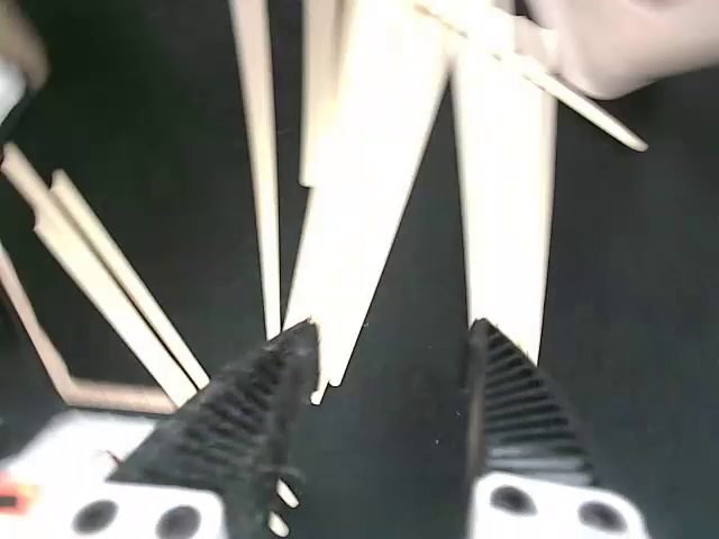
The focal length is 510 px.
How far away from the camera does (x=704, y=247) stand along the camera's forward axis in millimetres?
281

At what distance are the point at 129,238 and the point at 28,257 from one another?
0.142ft

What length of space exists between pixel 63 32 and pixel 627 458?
35.9cm

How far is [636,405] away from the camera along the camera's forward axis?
0.29 meters

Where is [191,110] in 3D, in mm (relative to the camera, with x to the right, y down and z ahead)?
(-72, -68, 227)

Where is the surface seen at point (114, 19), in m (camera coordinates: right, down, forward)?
(-0.101, -0.103, 0.216)

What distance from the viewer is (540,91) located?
25.1 centimetres

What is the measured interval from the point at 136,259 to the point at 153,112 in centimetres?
6.6

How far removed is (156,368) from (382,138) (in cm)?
15.3

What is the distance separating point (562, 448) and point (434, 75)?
0.641ft

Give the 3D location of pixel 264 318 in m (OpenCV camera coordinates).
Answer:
(-0.043, 0.027, 0.248)

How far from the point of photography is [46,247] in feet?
0.74

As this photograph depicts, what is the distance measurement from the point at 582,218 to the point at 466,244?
2.51 inches

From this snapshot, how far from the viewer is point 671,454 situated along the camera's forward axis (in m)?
0.30

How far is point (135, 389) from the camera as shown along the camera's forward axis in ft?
0.80

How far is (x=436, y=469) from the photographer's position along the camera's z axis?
28.5 cm

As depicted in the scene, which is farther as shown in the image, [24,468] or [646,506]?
[646,506]

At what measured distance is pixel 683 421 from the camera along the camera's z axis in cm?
29.7

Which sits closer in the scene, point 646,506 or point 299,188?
point 299,188

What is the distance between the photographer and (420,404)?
10.81 inches

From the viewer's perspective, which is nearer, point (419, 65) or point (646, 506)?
point (419, 65)
